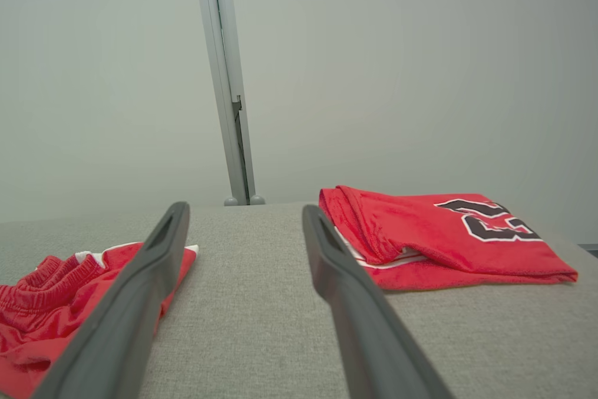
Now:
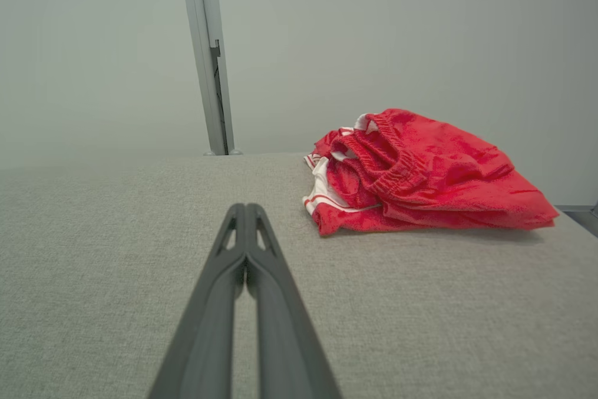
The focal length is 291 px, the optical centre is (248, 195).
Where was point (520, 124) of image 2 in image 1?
[542, 162]
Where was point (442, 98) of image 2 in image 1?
[459, 140]
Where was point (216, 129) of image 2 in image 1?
[237, 175]
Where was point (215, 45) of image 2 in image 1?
[237, 100]
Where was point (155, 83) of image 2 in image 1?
[180, 135]
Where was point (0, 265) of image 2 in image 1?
hidden
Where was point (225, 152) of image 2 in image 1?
[247, 198]
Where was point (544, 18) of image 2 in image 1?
[555, 62]
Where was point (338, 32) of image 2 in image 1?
[353, 83]
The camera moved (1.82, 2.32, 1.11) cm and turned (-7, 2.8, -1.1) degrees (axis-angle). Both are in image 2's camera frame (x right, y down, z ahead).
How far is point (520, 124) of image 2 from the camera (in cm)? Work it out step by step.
Match in image 1: (542, 162)
Lens distortion: too large to triangulate
Depth by eye ≈ 66.0 cm
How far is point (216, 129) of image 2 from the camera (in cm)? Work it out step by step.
Match in image 1: (237, 175)
Lens distortion: small
With the camera's turn undone = (237, 175) rotated by (7, -2.8, 1.1) degrees = (223, 138)
Shift in y = 138 − 129 = 9 px, too small to triangulate
Depth by eye ≈ 74.4 cm
